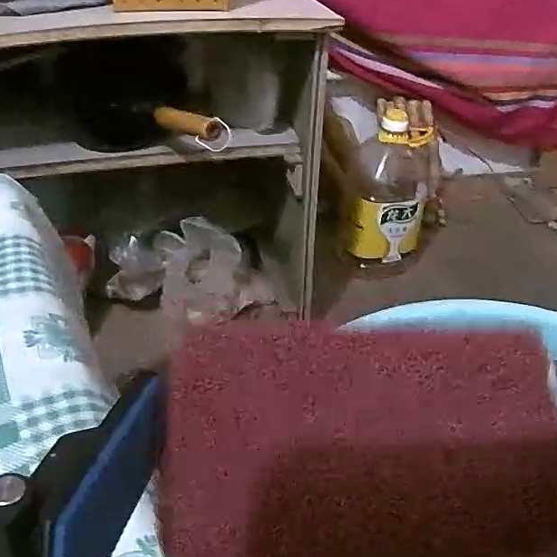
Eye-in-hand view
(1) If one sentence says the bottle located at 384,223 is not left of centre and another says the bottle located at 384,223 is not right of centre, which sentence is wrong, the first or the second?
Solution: the second
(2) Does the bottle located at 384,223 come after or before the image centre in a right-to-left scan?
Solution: before
